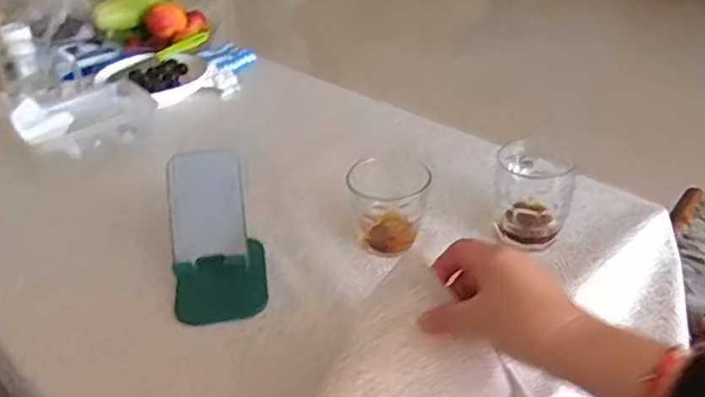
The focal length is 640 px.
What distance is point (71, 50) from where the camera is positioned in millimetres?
1130

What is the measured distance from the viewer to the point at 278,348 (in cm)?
55.1

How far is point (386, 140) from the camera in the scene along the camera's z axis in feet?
2.867

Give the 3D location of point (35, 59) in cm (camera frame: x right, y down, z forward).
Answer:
(-46.9, -20.5, 95.7)

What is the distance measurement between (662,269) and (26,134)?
29.75 inches

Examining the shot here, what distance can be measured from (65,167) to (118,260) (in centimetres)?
19.1

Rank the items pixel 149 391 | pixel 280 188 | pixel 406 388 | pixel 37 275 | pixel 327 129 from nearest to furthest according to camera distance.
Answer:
pixel 406 388 → pixel 149 391 → pixel 37 275 → pixel 280 188 → pixel 327 129

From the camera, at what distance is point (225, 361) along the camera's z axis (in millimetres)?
547

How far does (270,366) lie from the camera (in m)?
0.536

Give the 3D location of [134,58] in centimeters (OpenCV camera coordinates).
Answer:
(-35.5, -22.8, 105.3)

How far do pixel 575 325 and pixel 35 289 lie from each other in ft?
1.701

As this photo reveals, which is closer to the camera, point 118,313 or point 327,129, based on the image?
point 118,313

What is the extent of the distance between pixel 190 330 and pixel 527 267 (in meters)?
0.317

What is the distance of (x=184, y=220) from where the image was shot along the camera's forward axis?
23.07 inches

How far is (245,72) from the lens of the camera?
1053 millimetres

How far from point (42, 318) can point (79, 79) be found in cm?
45.8

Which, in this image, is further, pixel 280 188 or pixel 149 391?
pixel 280 188

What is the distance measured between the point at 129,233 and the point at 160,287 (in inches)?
4.10

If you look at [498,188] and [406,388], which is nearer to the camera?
[406,388]

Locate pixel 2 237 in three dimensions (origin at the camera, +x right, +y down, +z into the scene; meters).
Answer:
(-0.384, 0.043, 0.708)

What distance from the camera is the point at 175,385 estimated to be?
1.732 ft

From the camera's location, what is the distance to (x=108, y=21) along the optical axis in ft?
3.783

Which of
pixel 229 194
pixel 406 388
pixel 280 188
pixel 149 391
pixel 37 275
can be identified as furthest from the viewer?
pixel 280 188
